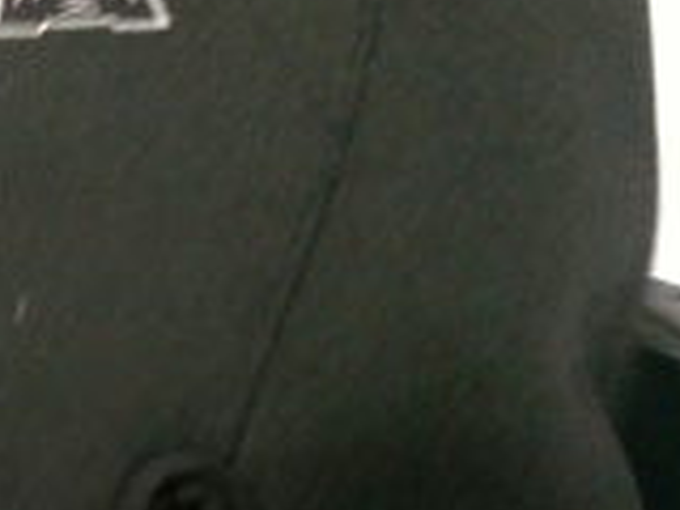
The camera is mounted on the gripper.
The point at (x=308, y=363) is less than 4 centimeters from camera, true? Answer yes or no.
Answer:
no
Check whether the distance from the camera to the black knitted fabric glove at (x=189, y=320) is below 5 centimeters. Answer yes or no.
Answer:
no
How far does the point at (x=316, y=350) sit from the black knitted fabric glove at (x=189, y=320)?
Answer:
1.1 centimeters
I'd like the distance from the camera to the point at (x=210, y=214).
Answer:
8.5 centimeters
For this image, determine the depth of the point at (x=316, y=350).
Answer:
8.2 centimeters
